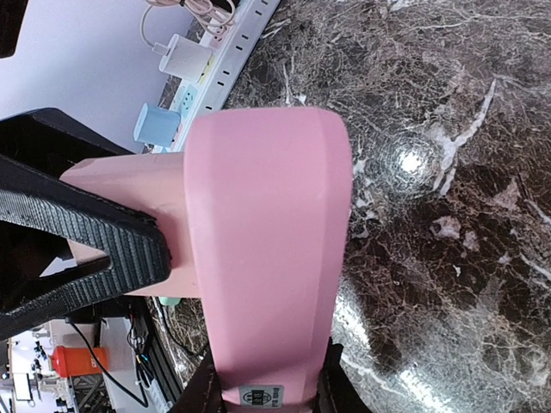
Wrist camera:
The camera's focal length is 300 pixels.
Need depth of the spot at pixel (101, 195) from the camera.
6.5 cm
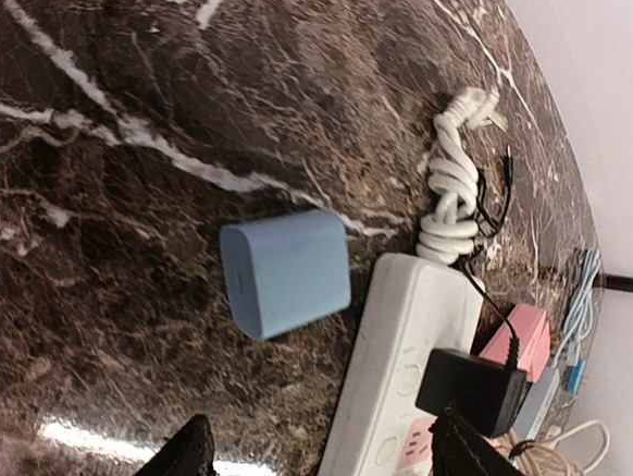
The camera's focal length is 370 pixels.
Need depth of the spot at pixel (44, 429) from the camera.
10.1 cm
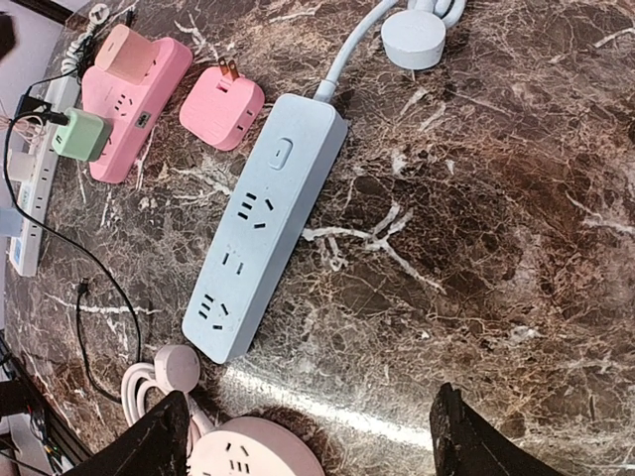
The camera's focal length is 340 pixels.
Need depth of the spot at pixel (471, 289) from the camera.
16.8 cm
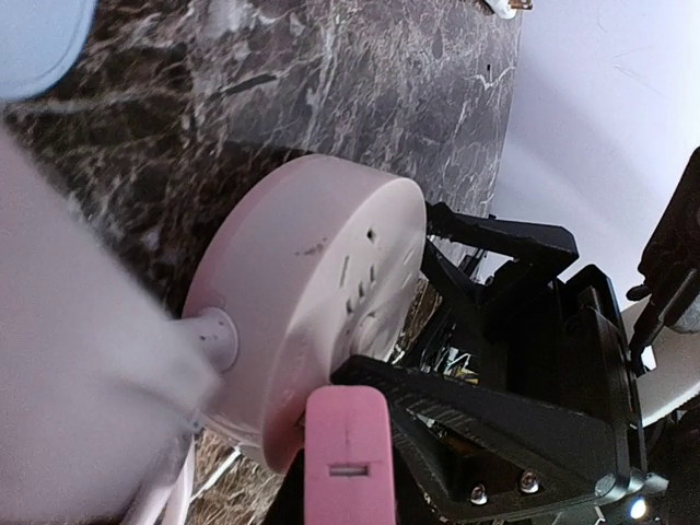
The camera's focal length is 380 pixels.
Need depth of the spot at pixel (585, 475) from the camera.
6.8 cm
